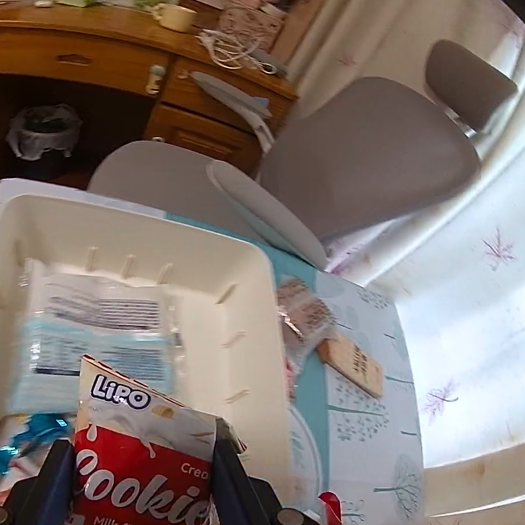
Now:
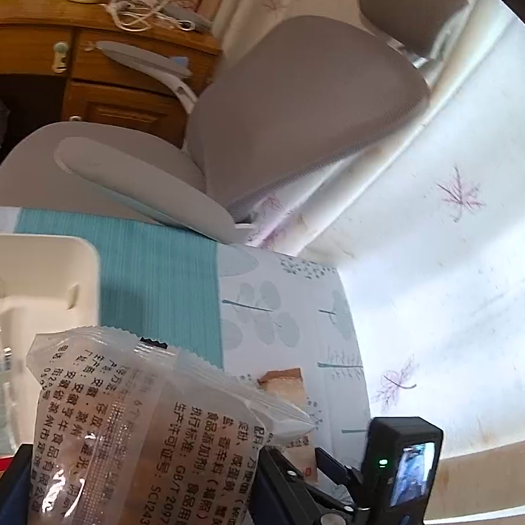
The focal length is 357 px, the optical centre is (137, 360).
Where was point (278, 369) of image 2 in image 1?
[359, 377]
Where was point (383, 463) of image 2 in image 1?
moved
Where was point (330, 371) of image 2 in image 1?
[392, 383]
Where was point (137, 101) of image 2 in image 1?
[216, 132]
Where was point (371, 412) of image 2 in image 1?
[420, 421]
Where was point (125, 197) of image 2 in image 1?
[257, 219]
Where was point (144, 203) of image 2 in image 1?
[270, 227]
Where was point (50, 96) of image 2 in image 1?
[123, 114]
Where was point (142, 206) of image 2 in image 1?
[267, 229]
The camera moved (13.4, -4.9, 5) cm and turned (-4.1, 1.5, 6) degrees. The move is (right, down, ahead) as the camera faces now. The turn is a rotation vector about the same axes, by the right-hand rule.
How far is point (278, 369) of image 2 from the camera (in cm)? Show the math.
Same point in image 1: (359, 377)
Lens distortion: too large to triangulate
Depth ≈ 37.0 cm
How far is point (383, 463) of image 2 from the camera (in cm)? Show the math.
Same point in image 1: it moved, so can't triangulate
Depth ≈ 18.4 cm
